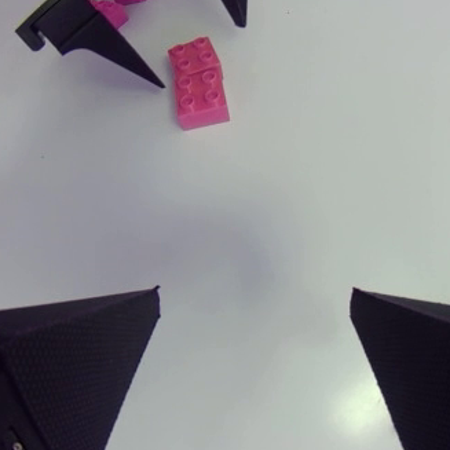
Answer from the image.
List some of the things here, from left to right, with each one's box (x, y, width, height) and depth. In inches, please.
- pink toy brick: [168, 37, 52, 40]; 7.6 in
- pink toy brick: [175, 67, 55, 62]; 7.3 in

